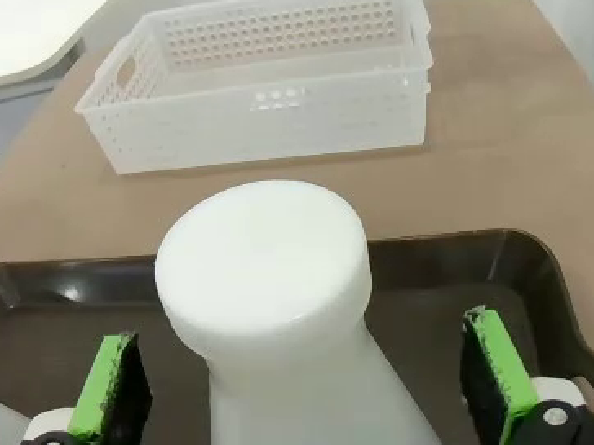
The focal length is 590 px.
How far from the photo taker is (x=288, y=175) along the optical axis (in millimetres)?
456

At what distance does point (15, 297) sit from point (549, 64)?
505 mm

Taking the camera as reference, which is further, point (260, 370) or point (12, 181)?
point (12, 181)

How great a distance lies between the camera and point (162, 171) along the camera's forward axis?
0.490 m

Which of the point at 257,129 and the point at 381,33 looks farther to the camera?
the point at 381,33

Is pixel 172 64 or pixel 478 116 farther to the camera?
pixel 172 64

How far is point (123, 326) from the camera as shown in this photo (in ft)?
1.181

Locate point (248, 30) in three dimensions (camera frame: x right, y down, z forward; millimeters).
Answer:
(-50, -203, 600)

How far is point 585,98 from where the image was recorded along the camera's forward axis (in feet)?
1.538

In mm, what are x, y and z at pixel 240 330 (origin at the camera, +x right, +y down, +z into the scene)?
(-11, 22, 118)

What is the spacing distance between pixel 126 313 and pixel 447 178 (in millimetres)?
245

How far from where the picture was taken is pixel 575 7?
1.269 meters

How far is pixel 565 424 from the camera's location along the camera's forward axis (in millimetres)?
95

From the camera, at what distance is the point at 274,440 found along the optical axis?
0.135m

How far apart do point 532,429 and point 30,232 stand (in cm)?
44.8

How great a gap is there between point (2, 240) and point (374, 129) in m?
0.319

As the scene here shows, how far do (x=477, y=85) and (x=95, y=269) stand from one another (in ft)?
1.194

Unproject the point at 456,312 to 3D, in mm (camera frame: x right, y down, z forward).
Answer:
(91, 52, 329)

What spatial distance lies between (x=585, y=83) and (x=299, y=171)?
27.7cm

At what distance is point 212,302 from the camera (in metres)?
0.124

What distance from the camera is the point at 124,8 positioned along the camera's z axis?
1381mm

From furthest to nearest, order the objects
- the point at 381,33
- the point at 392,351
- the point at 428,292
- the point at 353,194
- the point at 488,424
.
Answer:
the point at 381,33 > the point at 353,194 > the point at 428,292 > the point at 392,351 > the point at 488,424

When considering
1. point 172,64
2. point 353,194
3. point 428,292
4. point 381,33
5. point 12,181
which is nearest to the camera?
point 428,292
